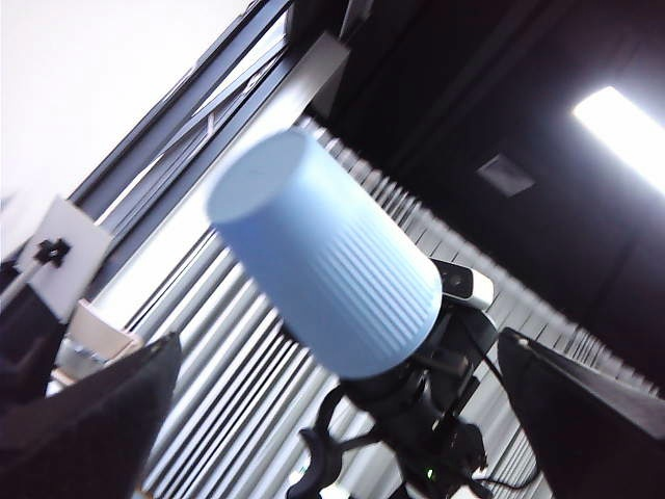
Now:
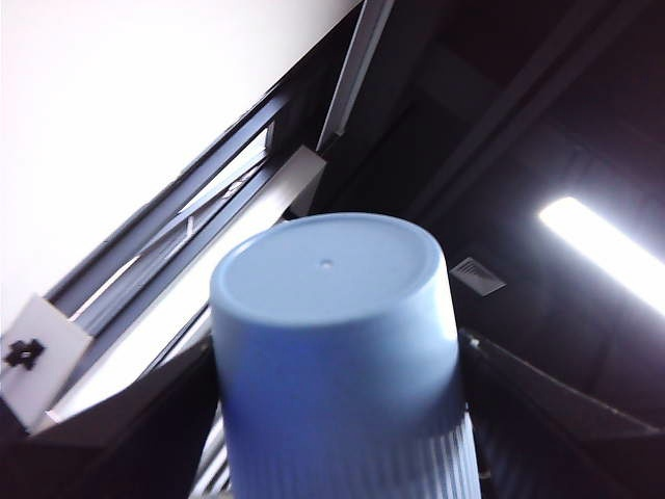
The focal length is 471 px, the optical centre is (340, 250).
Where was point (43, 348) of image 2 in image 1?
[69, 247]
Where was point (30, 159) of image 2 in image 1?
[33, 58]
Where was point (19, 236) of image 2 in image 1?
[34, 138]
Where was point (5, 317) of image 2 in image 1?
[34, 217]
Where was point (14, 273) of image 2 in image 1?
[35, 175]
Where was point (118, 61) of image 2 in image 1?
out of view
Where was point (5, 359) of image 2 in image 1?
[35, 257]
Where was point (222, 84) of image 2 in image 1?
out of view
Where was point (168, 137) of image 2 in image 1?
[174, 28]
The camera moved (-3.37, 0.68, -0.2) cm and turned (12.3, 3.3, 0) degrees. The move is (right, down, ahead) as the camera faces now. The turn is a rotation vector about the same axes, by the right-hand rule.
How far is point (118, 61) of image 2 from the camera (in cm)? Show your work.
Same point in image 1: out of view, so can't triangulate
Estimated depth ~ 102.2 cm
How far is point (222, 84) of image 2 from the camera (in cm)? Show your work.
Same point in image 1: out of view, so can't triangulate
Estimated depth ~ 149.0 cm
